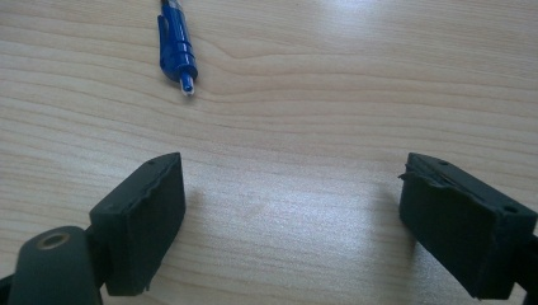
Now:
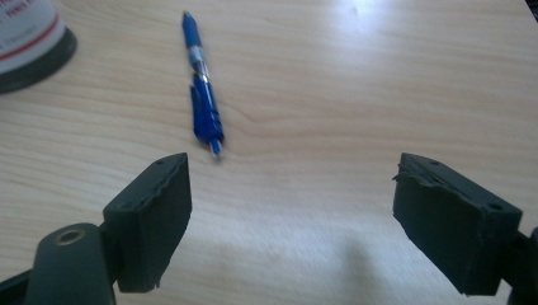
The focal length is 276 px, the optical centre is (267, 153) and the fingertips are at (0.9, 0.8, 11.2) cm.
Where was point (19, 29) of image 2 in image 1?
out of view
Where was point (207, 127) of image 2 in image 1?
[177, 60]
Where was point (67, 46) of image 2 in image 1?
out of view
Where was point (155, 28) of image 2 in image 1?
out of view
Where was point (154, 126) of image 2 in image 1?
[114, 62]
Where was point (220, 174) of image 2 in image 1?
[192, 116]
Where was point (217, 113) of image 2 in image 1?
[190, 46]
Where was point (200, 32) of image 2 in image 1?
out of view
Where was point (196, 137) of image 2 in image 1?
[164, 74]
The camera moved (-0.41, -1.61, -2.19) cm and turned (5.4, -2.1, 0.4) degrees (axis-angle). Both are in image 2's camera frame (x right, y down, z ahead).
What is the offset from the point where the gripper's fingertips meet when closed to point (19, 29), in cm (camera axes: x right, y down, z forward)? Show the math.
In image 1: out of view, so can't triangulate
Depth by eye ≈ 17.5 cm
Right of the camera = (x - centre x) × depth / focal length = (19 - 267) × 17.5 / 276 = -15.7 cm
Down from the camera = (y - centre y) × depth / focal length = (29 - 153) × 17.5 / 276 = -7.9 cm
From the fingertips = (right, down, depth) - fingertips = (-15.7, -7.9, 17.5) - (0.9, 0.8, 11.2) = (-16.6, -8.7, 6.3) cm
Is that point where the fingertips would close? no
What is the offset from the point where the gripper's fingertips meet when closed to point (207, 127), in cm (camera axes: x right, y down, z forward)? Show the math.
In image 1: (177, 60)
Lens distortion: small
Without the rotation = (177, 60) rotated by (-5.4, 2.1, -0.4) degrees = (190, 90)
Shift in y = 90 - 127 = -37 px
Pixels from centre = 90 - 153 = -63 px
Depth = (focal length × move down - pixels from centre × move ahead) / shift = (276 × (-1.61) - (-63) × (-2.19)) / (-37) = (-444.36 - 137.97) / (-37) = -582.33 / (-37) = 15.7 cm
Right of the camera = (x - centre x) × depth / focal length = (207 - 267) × 15.7 / 276 = -3.4 cm
Down from the camera = (y - centre y) × depth / focal length = (127 - 153) × 15.7 / 276 = -1.5 cm
From the fingertips = (right, down, depth) - fingertips = (-3.4, -1.5, 15.7) - (0.9, 0.8, 11.2) = (-4.3, -2.3, 4.5) cm
Is that point where the fingertips would close? no
